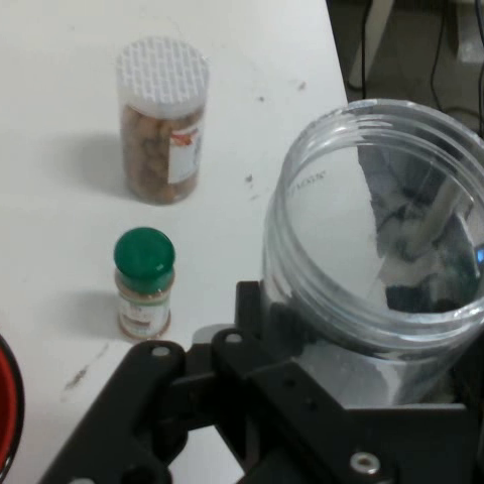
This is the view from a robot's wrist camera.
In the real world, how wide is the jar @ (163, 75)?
6.1 centimetres.

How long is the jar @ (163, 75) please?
13.2 centimetres.

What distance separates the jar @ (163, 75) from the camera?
41.6 centimetres.

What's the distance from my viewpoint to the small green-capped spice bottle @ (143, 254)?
36.1 centimetres.

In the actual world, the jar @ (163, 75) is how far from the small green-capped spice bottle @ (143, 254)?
13.3 centimetres.

